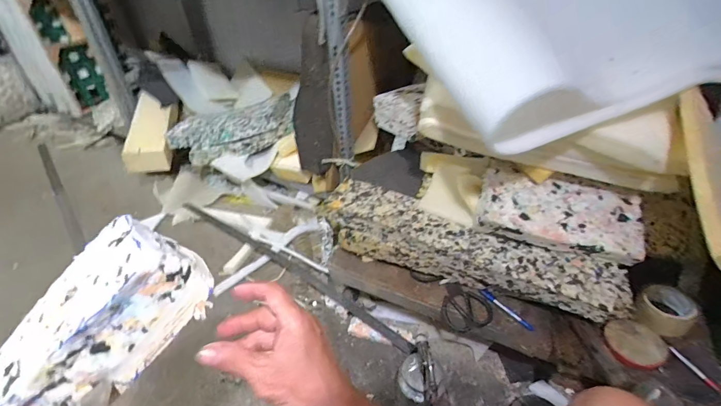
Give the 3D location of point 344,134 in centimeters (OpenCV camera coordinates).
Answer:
(-4.8, -20.9, 113.0)

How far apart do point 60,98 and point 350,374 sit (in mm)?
2279

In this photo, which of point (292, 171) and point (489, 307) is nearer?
point (489, 307)

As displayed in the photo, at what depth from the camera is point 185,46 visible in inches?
81.26

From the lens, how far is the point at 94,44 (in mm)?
1598

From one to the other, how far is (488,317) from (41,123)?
2711 mm

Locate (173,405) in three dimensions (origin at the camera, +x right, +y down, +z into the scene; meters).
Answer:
(-0.427, 0.463, 0.848)

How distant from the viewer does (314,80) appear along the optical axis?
105.1 cm

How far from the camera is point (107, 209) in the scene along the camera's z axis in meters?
1.504

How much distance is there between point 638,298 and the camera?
769 mm

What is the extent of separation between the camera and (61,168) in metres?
1.750

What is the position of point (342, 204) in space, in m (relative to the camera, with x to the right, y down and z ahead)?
(-0.045, 0.003, 0.914)

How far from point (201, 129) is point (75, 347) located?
4.137 ft

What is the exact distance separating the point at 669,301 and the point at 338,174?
3.017 ft

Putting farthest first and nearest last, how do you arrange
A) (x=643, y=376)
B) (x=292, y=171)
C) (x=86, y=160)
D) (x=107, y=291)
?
(x=86, y=160) > (x=292, y=171) > (x=643, y=376) > (x=107, y=291)

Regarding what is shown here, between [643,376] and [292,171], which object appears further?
[292,171]

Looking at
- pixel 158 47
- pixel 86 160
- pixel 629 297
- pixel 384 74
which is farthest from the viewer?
pixel 158 47

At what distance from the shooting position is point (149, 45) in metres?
2.094

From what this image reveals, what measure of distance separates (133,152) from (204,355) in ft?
4.454

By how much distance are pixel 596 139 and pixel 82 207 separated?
181.0cm

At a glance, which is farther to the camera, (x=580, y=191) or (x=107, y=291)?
(x=580, y=191)

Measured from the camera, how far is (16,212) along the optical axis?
150.8 cm

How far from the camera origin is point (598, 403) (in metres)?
0.484
